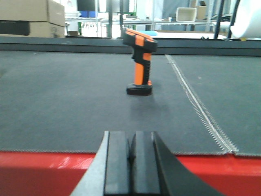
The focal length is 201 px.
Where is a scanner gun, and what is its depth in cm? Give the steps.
Position in the image: (141, 62)
Edges: (134, 95), (141, 32)
Span in pixels = sqrt((141 - 134)**2 + (95 - 32)**2) = 63 px
True span ~ 17.0 cm
Distance = focal length * true span / span in pixels = 201 * 17.0 / 63 = 54.2 cm
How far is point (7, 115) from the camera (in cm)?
45.7
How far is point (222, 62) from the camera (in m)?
1.007
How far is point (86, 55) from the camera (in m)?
1.193
